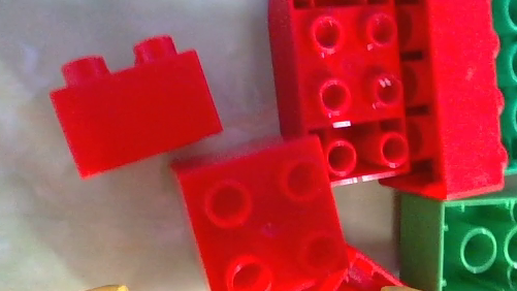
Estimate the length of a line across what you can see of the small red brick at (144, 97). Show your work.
Physical size ~ 3.3 cm
Opposite edges: (61, 125), (205, 78)
Size in the image = sqrt((205 - 61)**2 + (125 - 78)**2) = 151 px
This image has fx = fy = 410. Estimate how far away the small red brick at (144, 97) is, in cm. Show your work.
Distance = focal length * physical size / size in the image = 410 * 3.3 / 151 = 9.0 cm
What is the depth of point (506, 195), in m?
0.124
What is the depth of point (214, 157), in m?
0.102
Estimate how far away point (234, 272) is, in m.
0.081
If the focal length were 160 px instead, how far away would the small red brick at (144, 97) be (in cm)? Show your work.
Distance = focal length * physical size / size in the image = 160 * 3.3 / 151 = 3.5 cm
